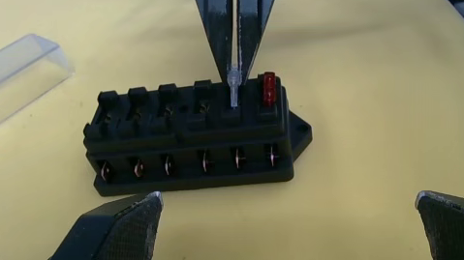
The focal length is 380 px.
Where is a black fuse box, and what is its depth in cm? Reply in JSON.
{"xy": [170, 138], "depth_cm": 15.9}
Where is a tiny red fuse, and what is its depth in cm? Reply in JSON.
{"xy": [269, 95], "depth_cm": 15.5}
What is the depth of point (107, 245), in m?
0.068
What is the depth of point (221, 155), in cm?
16.3
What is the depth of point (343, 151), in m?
0.171
